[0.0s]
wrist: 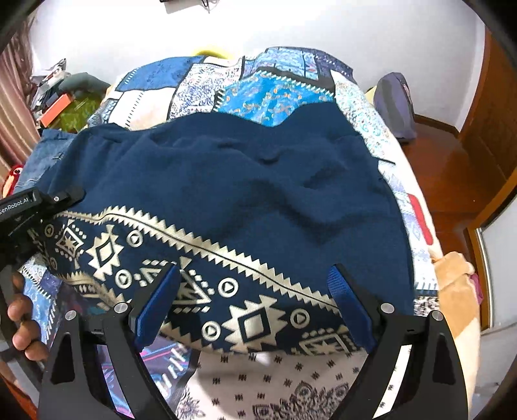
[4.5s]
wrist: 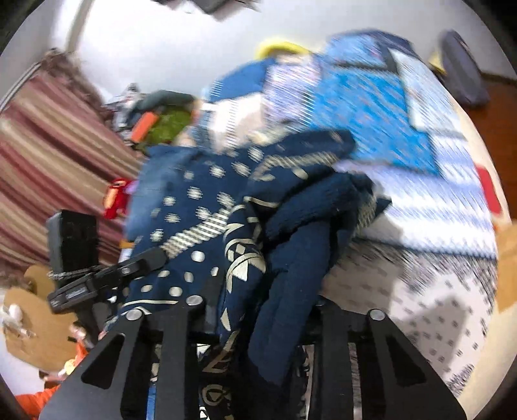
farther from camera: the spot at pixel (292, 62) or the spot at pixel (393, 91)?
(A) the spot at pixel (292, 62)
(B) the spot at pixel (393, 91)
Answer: A
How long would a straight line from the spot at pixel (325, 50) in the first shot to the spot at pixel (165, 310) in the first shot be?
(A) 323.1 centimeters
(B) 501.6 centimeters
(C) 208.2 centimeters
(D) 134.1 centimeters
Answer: D
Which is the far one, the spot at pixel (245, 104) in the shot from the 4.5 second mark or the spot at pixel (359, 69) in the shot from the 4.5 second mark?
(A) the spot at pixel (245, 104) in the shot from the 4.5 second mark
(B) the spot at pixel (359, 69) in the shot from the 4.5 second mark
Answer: A
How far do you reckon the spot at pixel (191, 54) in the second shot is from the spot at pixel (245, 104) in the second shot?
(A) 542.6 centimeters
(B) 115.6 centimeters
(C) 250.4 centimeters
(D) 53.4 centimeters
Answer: B
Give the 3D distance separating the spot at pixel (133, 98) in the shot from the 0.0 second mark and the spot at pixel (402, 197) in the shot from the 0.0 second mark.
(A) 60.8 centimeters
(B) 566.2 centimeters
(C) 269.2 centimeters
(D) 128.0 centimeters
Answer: A
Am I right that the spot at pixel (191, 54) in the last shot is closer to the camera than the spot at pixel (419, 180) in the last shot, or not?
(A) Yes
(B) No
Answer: B
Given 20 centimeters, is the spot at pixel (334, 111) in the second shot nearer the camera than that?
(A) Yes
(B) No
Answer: B
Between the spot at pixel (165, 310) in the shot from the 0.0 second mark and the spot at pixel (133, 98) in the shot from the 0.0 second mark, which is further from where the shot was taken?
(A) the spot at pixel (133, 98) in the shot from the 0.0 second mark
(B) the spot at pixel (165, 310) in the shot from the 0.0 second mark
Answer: A
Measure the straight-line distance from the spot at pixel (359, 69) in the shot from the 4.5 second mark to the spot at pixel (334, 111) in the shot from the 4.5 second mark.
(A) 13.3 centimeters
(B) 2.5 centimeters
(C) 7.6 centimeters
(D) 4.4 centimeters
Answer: A
